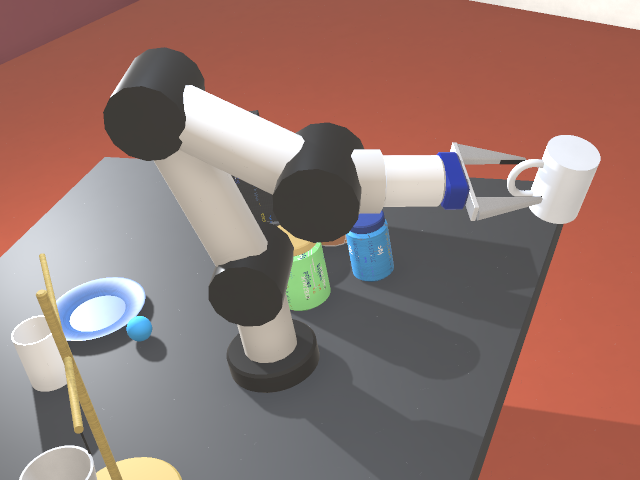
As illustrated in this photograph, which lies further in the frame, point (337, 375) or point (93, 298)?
point (93, 298)

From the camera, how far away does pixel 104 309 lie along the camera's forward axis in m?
1.643

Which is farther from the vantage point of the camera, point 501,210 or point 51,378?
point 51,378

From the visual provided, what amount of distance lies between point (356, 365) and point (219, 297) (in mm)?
235

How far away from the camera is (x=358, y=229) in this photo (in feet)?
5.020

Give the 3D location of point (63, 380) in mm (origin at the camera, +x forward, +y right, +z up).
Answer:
(1499, -387, -212)

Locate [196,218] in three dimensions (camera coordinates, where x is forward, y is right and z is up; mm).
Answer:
(1284, -160, 28)

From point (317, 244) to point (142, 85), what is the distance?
449 mm

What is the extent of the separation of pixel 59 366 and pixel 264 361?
320mm

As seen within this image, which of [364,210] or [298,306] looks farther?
[298,306]

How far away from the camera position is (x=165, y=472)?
4.255ft

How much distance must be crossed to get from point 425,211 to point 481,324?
1.080ft

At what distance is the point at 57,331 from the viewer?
43.64 inches

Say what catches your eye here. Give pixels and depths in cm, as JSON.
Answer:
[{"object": "jar", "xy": [370, 248], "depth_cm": 154.4}]

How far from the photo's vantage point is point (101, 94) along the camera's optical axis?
4026mm

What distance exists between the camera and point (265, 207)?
174.1 cm

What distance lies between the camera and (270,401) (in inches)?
54.97

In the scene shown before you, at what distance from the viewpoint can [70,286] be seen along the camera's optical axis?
1724 millimetres
